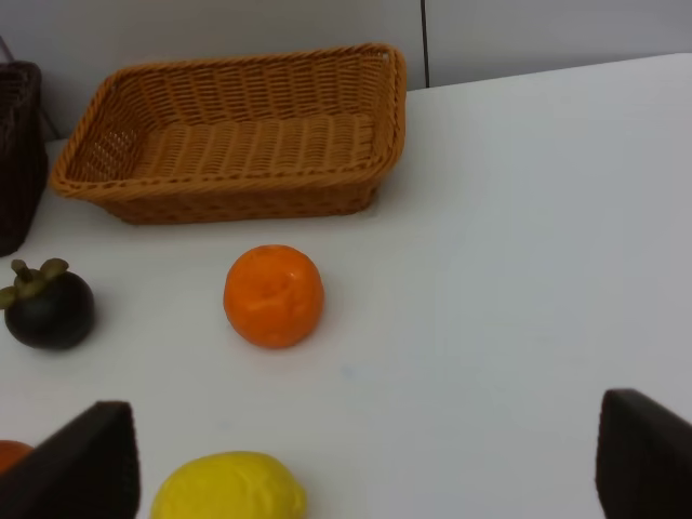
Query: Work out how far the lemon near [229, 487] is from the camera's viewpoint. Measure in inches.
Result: Somewhere near 13.6 inches.
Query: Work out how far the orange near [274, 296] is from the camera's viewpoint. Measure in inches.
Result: Somewhere near 17.5 inches.
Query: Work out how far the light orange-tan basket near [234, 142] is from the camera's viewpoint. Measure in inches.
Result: Somewhere near 25.7 inches.
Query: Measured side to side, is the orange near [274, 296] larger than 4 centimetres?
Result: yes
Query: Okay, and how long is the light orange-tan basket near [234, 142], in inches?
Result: close to 11.3 inches
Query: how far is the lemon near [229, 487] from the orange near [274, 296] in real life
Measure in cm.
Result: That's roughly 13.7 centimetres.
